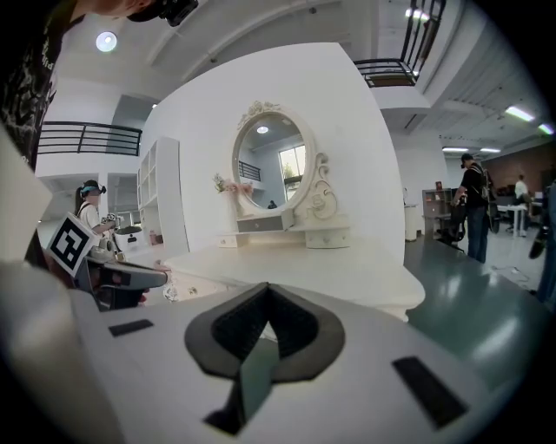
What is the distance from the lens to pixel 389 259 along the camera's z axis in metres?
0.291

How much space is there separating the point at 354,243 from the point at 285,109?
2.456 ft

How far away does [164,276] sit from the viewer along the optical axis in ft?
0.553

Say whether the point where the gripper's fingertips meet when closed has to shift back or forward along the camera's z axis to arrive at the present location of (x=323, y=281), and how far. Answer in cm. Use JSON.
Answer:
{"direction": "forward", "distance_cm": 16.9}

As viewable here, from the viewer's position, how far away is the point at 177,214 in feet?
3.719

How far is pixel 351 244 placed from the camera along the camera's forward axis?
47.7 centimetres

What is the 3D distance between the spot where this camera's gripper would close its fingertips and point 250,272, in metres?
0.298

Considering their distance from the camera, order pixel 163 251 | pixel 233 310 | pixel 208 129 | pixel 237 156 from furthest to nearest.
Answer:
pixel 163 251 > pixel 208 129 > pixel 237 156 > pixel 233 310

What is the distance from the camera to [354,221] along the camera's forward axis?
1.787 feet

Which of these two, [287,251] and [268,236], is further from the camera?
[268,236]

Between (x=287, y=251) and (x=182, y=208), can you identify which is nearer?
(x=287, y=251)

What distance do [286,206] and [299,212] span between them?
0.236ft

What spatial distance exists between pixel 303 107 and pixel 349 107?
0.236m

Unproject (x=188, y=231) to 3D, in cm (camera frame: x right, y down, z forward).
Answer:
(-84.6, 9.6, 117.5)

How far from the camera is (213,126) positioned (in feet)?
2.776

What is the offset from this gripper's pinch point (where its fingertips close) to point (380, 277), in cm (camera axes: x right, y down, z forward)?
(24.0, 7.2, 12.3)

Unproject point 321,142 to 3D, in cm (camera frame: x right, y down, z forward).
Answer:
(22.6, -38.0, 55.5)

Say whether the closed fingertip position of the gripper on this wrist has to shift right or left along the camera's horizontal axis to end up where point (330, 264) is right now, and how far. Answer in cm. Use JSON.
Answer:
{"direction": "right", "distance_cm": 16.9}

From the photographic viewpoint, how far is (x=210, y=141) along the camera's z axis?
0.877 meters

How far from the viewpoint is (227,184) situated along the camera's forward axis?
0.693 m

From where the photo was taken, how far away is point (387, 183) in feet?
1.523

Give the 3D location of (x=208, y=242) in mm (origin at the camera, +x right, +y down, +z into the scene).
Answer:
(-558, 177, 1038)

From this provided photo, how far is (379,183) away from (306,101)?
563mm

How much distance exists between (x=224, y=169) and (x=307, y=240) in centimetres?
71.3

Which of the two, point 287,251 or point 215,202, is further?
point 215,202

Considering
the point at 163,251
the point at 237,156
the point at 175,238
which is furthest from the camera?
the point at 175,238

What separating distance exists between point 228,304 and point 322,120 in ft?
2.531
